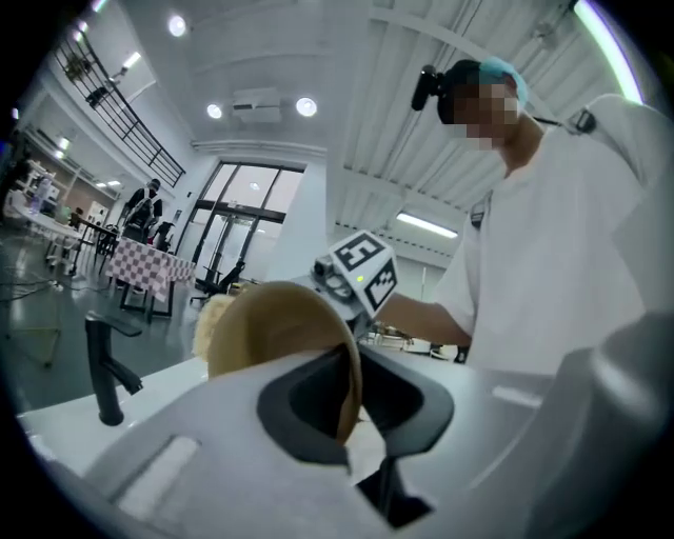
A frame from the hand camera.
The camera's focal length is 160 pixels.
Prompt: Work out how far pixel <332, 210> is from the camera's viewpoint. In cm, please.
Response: Roughly 308 cm.

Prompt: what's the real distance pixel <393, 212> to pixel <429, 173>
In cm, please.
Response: Somewhere around 121 cm.

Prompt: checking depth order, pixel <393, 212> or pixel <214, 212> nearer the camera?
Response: Pixel <393, 212> is closest.

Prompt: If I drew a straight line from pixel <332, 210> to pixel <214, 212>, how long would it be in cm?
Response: Somewhere around 411 cm.

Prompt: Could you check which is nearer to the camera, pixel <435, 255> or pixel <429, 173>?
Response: Pixel <429, 173> is nearer the lens.

